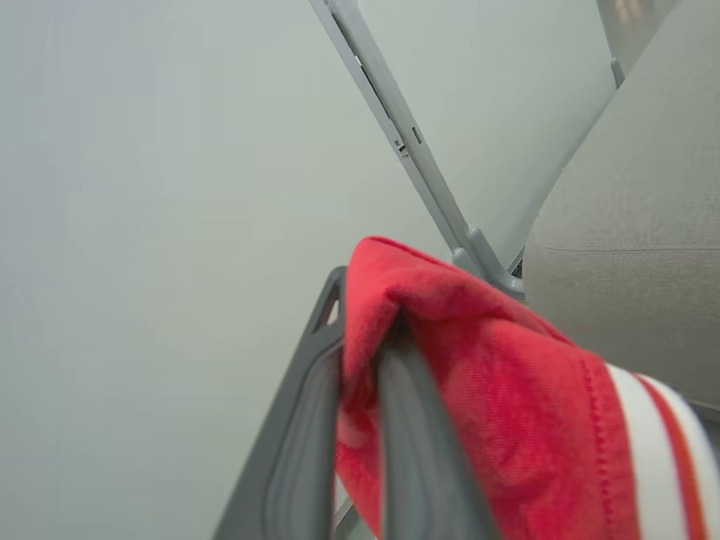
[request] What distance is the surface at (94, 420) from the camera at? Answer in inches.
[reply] roughly 18.1 inches
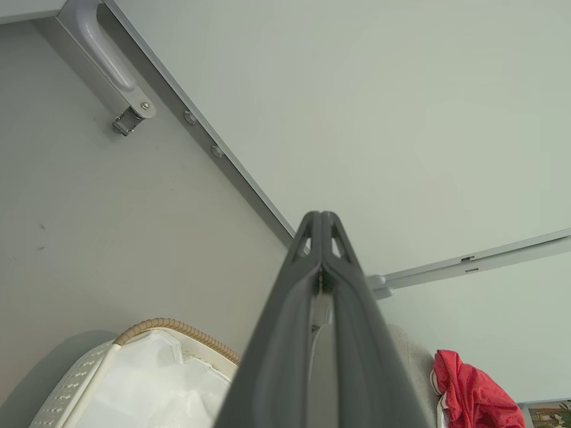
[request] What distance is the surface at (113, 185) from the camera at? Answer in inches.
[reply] roughly 21.2 inches
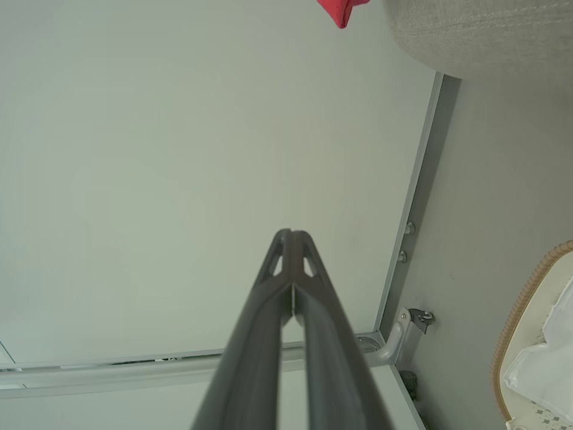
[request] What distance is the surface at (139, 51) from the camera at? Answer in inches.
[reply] roughly 23.5 inches
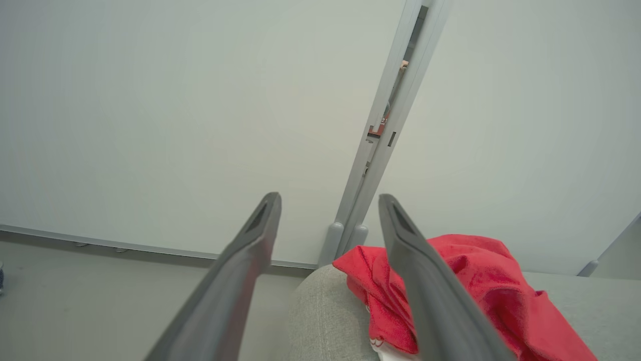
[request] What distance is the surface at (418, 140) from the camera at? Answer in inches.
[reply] roughly 23.9 inches
